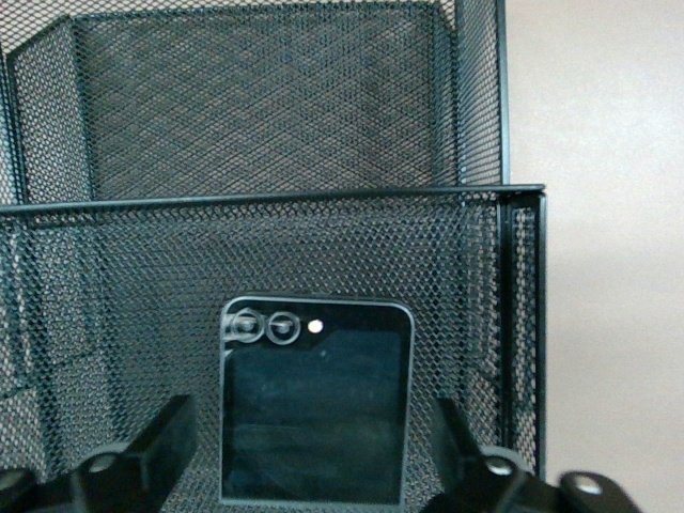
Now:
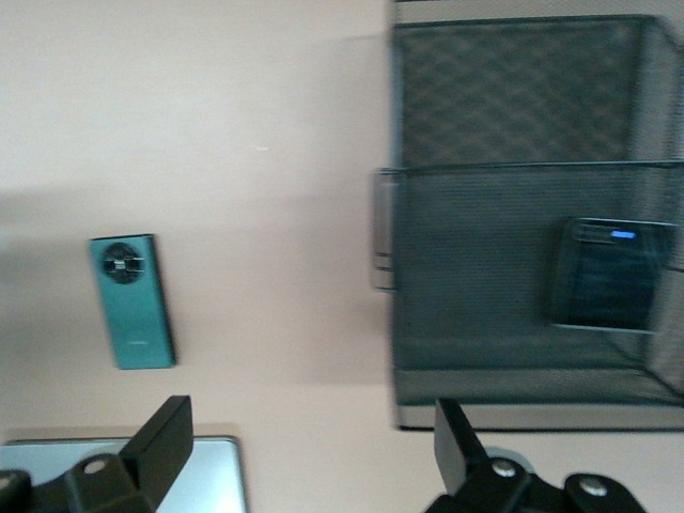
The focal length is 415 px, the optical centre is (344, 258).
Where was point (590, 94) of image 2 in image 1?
[368, 105]
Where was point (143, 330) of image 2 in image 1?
out of view
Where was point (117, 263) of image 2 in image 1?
out of view
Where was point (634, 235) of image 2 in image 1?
[321, 327]
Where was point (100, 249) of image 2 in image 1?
out of view
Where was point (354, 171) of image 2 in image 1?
hidden
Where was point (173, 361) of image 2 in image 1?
out of view
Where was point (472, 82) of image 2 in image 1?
[199, 89]
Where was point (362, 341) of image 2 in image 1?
hidden
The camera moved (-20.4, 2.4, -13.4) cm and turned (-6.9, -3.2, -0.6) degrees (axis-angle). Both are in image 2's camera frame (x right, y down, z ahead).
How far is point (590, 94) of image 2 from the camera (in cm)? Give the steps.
Match in image 1: (368, 105)
Lens distortion: small
With the camera's turn undone = (368, 105) rotated by (6.9, 3.2, 0.6) degrees = (395, 45)
Parallax in x = 395 - 590 = -195 px
Pixels from centre = 395 - 344 = 51 px
Depth = (focal length · move right - pixels from centre · move ahead) / parallax = (415 · (-20.4) - 51 · (-13.4)) / (-195) = (-8466 - (-683.4)) / (-195) = -7782.6 / (-195) = 39.9 cm
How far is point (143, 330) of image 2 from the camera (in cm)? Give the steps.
Match in image 1: out of view, so can't triangulate
Depth ≈ 46.6 cm
